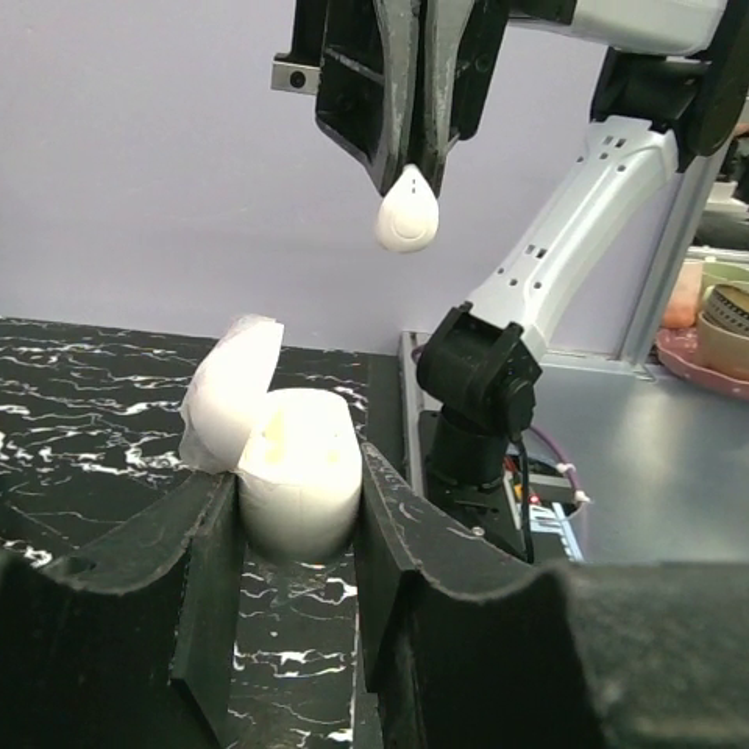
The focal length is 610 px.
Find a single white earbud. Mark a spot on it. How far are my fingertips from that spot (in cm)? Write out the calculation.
Where the fingertips would meet: at (297, 459), depth ≈ 14.9 cm
Single white earbud: at (408, 211), depth ≈ 15.5 cm
Ahead = object depth − fingertip depth = 15.5 − 14.9 = 0.6 cm
Right of the fingertips ≈ 2.8 cm
Down from the fingertips ≈ -6.2 cm
Distance = √(ahead² + right² + down²) = √(0.6² + 2.8² + (-6.2)²) = 6.8 cm
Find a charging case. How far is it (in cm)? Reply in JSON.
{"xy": [300, 470], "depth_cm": 10.9}
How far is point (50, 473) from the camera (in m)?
0.521
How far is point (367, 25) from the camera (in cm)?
19.8
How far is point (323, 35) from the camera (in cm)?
20.7
